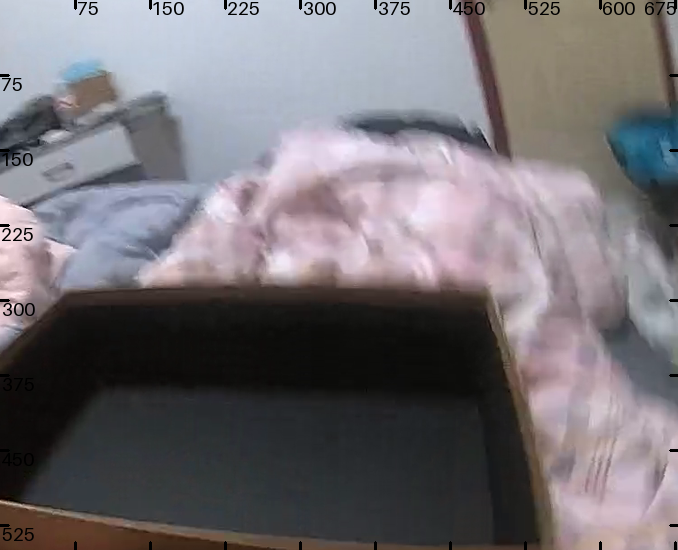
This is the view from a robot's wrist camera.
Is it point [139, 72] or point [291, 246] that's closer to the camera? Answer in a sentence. Pretty sure it's point [291, 246].
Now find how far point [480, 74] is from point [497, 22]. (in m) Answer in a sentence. It's about 0.23m.
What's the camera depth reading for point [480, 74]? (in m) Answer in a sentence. It's about 2.01m away.
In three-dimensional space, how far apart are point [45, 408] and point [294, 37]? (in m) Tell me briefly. approx 1.92m
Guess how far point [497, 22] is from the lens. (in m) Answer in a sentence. Point [497, 22] sits about 1.93m away.
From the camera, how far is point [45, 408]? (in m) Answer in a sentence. That's 0.34m.
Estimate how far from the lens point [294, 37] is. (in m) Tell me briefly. Looks like 1.98m.
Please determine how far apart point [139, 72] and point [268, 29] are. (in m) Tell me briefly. Looks like 0.53m.
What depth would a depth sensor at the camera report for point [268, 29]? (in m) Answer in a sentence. Its depth is about 1.96m.
